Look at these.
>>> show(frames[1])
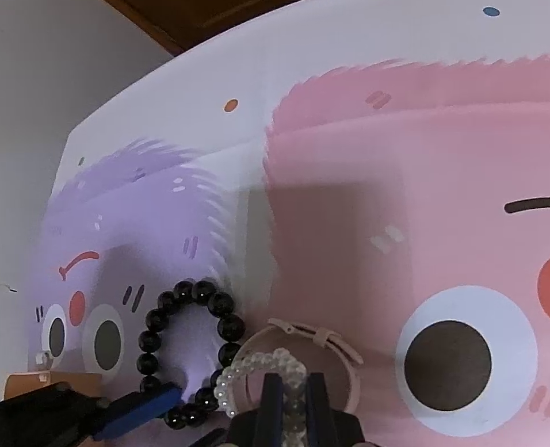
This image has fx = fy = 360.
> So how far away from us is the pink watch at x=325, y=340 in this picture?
0.149 meters.
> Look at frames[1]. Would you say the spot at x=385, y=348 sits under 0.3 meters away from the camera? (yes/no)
Yes.
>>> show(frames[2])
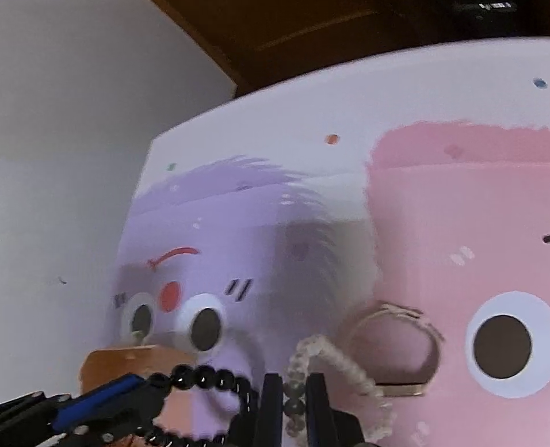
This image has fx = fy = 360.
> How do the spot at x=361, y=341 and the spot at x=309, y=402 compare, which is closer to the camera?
The spot at x=309, y=402.
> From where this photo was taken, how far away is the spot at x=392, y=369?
0.206 meters.
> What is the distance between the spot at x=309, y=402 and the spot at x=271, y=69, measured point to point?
1.587 meters.
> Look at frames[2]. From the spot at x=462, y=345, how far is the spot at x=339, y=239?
0.124 meters.
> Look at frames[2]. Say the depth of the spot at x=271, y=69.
1.490 meters.
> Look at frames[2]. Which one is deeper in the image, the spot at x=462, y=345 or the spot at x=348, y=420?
The spot at x=462, y=345.
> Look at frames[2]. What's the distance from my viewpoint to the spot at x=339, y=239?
0.272 meters.
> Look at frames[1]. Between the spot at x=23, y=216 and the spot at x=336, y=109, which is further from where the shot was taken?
The spot at x=23, y=216.
